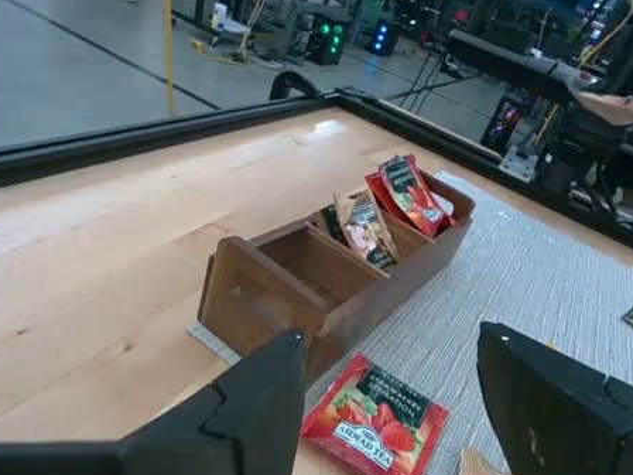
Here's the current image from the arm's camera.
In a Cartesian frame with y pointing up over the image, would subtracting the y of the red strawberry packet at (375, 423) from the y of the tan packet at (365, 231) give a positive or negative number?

positive

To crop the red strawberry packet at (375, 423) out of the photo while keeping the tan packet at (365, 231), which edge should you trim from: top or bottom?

bottom

